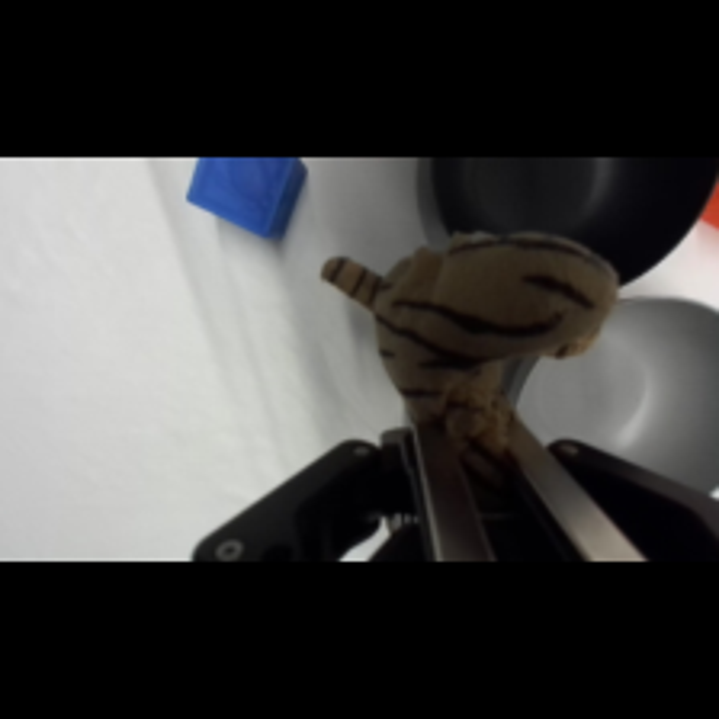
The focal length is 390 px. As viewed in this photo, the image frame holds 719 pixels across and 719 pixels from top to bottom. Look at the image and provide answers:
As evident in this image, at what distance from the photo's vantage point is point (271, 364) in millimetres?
332

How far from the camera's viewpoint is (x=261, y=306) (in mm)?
319

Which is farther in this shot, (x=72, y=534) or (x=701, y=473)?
(x=72, y=534)

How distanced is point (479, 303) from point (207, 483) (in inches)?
13.59

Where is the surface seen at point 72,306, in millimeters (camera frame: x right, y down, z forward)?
(-238, -48, 320)

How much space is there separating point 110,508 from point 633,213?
1.668 ft

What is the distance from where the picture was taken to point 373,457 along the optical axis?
0.361ft

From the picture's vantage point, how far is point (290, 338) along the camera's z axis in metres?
0.326

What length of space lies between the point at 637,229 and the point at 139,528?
49.2 centimetres

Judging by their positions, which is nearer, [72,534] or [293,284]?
[293,284]

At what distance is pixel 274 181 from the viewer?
0.817ft

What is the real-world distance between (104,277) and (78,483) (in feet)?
0.644

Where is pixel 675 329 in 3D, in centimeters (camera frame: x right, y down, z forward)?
(24.0, -2.7, 29.6)

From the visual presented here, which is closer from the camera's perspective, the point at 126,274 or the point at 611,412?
the point at 126,274

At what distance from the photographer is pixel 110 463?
14.08 inches

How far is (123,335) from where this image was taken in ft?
1.071

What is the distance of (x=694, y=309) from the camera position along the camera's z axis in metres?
0.264

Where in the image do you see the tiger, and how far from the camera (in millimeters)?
(483, 312), 91 millimeters
